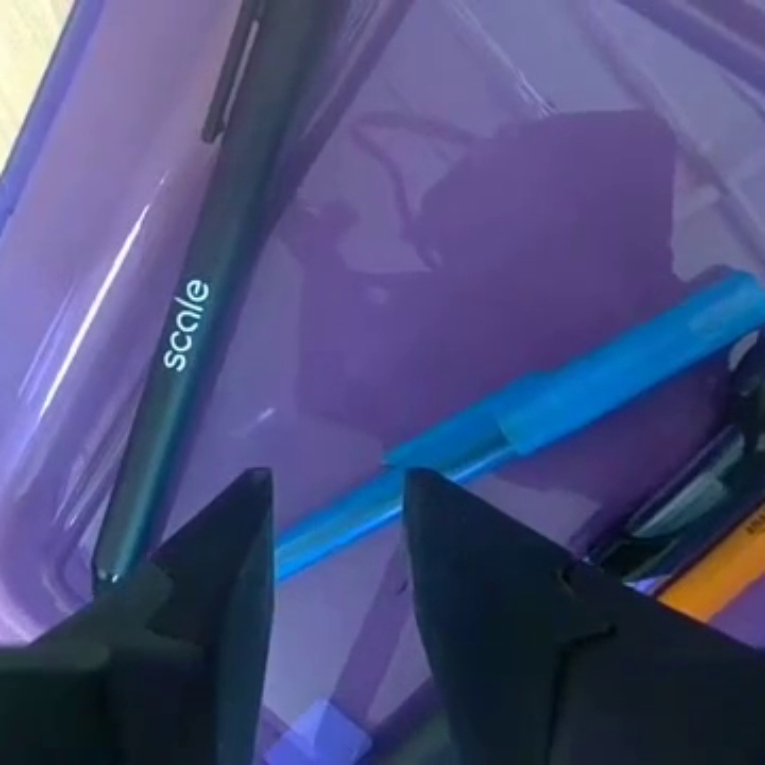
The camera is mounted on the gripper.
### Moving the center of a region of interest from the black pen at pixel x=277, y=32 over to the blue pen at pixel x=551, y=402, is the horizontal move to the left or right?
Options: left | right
right

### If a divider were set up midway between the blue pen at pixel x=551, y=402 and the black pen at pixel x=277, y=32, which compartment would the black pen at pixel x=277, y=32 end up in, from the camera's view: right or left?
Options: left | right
left

